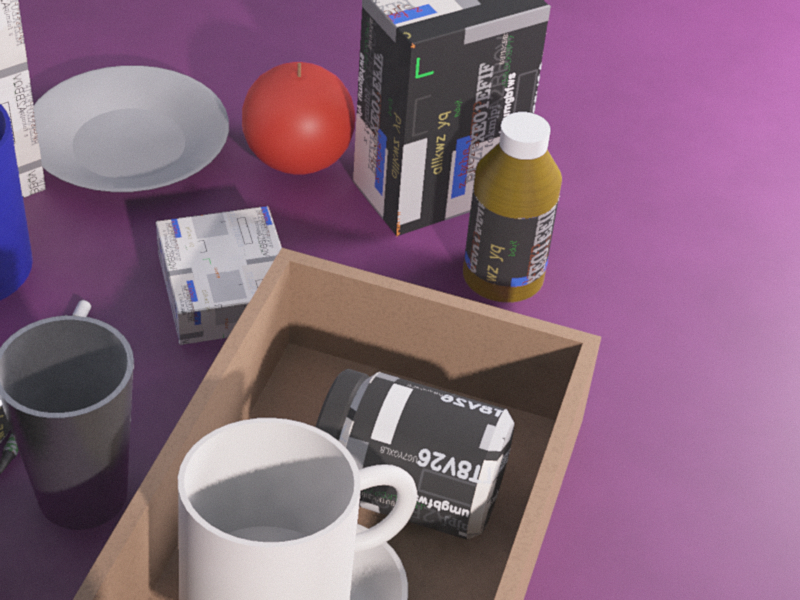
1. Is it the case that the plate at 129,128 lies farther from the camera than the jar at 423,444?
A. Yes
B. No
A. Yes
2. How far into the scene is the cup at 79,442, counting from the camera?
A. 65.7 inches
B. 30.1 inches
B. 30.1 inches
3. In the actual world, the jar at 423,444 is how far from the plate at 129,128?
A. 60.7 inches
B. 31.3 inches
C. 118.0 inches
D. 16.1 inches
D. 16.1 inches
